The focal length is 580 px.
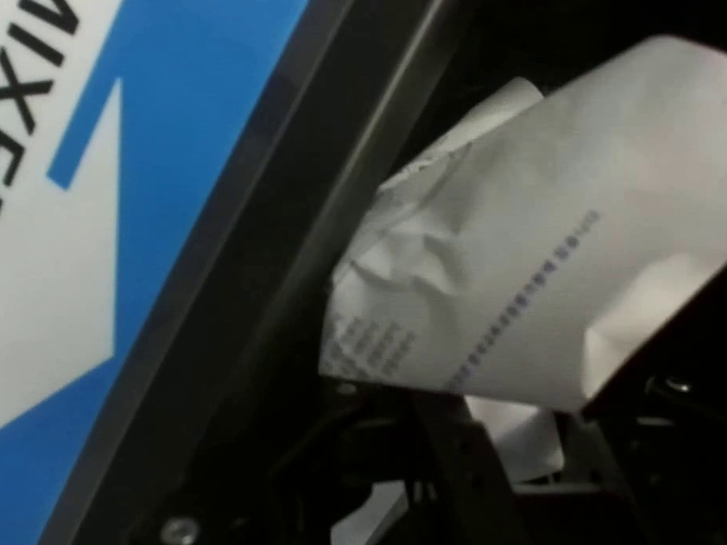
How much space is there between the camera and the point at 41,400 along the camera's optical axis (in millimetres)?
128

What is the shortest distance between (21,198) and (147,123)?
37 mm

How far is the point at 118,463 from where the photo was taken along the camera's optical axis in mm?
121

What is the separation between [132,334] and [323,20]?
73mm

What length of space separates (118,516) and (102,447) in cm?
1.5

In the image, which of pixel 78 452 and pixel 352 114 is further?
pixel 78 452

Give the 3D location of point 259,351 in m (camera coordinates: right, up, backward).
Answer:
(-0.020, -0.015, -0.113)

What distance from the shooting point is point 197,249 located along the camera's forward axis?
0.375 ft

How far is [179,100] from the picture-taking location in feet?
0.377

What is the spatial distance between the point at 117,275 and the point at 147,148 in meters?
0.027

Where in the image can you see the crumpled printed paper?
[532,193]

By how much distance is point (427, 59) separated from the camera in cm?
10.5

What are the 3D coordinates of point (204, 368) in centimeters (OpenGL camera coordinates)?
(-3.1, -1.9, -11.4)

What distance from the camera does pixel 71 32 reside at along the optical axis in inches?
4.87

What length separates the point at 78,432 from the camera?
12.5 cm

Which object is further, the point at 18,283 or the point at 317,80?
the point at 18,283

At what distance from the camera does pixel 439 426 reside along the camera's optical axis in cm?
9.6
